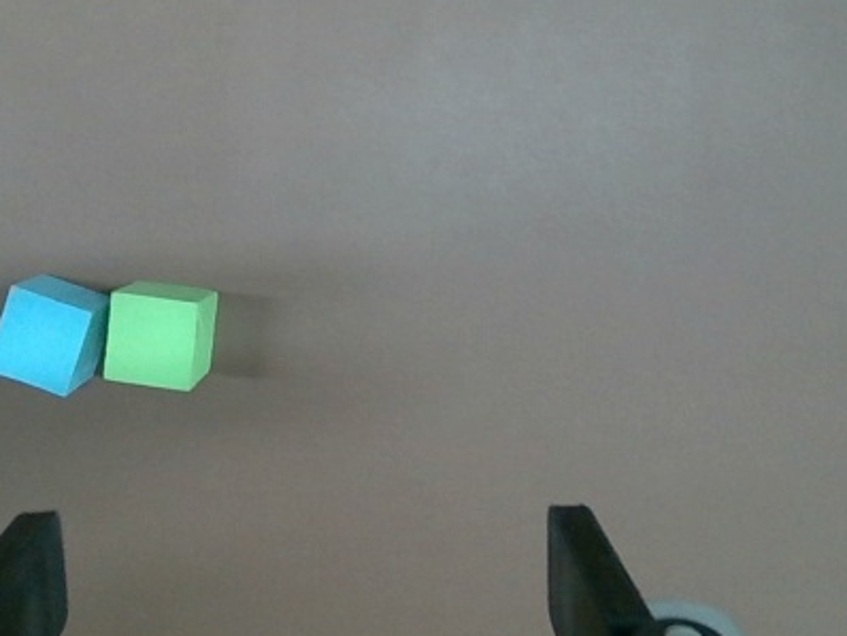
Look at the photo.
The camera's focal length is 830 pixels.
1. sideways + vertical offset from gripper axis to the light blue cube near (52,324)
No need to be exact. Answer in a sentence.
Shift 8 in left and 2 in down.
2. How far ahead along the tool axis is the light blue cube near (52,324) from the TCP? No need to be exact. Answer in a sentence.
I'd say 15 in.
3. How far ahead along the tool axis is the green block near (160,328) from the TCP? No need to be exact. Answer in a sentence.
I'd say 15 in.
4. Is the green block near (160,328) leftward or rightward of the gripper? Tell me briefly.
Left.
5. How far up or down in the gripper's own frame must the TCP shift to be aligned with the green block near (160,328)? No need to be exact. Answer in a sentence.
It's 2 in down in the gripper's frame.
